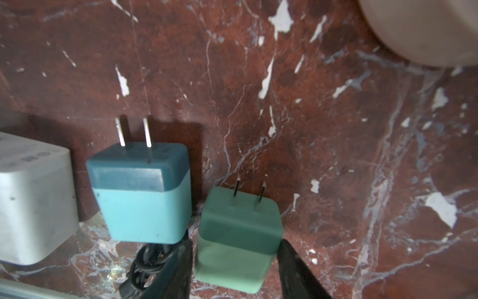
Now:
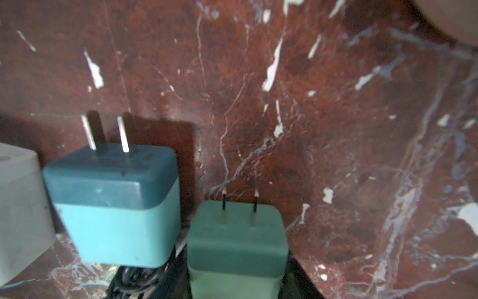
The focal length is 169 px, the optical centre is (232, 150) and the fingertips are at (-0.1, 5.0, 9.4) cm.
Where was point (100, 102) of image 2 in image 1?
[125, 107]
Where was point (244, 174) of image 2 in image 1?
[243, 167]
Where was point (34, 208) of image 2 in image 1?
[65, 196]
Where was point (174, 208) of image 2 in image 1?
[187, 195]
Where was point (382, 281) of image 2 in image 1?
[365, 264]
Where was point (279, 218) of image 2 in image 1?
[276, 207]
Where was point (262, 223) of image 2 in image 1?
[263, 209]
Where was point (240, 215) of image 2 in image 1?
[246, 201]
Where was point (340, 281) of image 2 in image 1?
[329, 265]
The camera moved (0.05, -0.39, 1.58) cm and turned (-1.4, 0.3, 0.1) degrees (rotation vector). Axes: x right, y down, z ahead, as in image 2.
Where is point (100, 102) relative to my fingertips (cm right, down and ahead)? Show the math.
Match in image 1: (125, 107)
Lens distortion: small
Corrected for the turn = (125, 107) rotated by (1.4, -0.3, -0.1) degrees = (123, 103)
Shift in x = 123 − 100 = 23 px
Pixels from centre = 123 − 232 = -109 px
Depth = (focal length × move right − pixels from centre × move ahead) / shift = (169 × 0.05 − (-109) × 1.58) / 23 = (8.45 − (-172.22)) / 23 = 180.67 / 23 = 7.9 cm
Right of the camera ≈ -6.3 cm
Down from the camera ≈ -2.1 cm
Offset = (right, down, depth) − fingertips = (-6.3, -2.1, 7.9) − (-0.1, 5.0, 9.4) = (-6.2, -7.1, -1.5) cm
Between the fingers? no
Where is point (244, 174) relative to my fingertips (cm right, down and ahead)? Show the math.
Match in image 1: (243, 167)
Lens distortion: small
Corrected for the turn = (243, 167) rotated by (1.4, -0.3, -0.1) degrees = (242, 163)
Shift in y = 163 − 174 = -11 px
Pixels from centre = 163 − 150 = 13 px
Depth = (focal length × move down − pixels from centre × move ahead) / shift = (169 × (-0.39) − 13 × 1.58) / (-11) = (-65.91 − 20.54) / (-11) = -86.45 / (-11) = 7.9 cm
Right of the camera = (x − centre x) × depth / focal length = (244 − 232) × 7.9 / 169 = 0.6 cm
Down from the camera = (y − centre y) × depth / focal length = (174 − 150) × 7.9 / 169 = 1.1 cm
Offset = (right, down, depth) − fingertips = (0.6, 1.1, 7.9) − (-0.1, 5.0, 9.4) = (0.7, -3.9, -1.5) cm
Between the fingers? no
